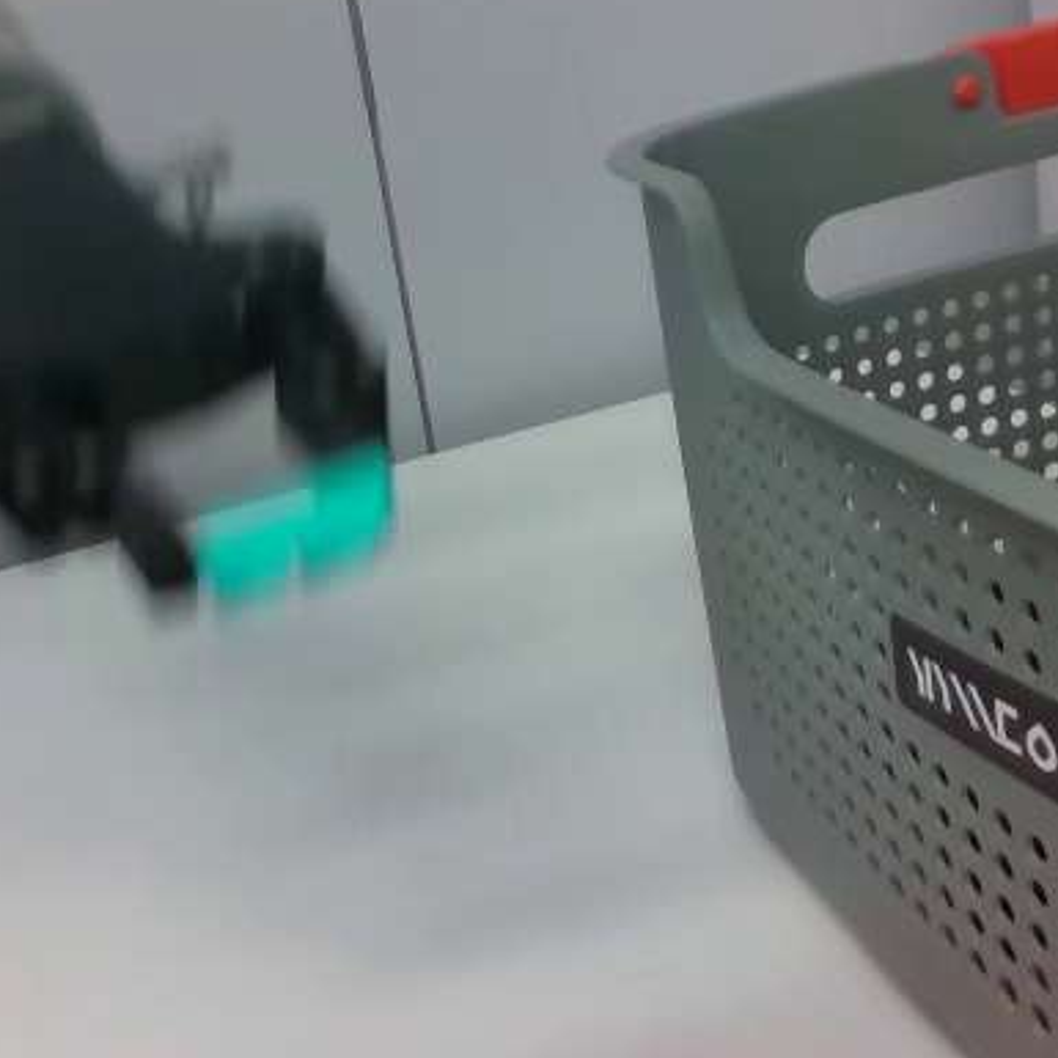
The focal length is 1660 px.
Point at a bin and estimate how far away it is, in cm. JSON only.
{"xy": [990, 529], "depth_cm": 30.6}
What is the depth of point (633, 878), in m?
0.469
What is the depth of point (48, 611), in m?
0.716
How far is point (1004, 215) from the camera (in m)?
0.856
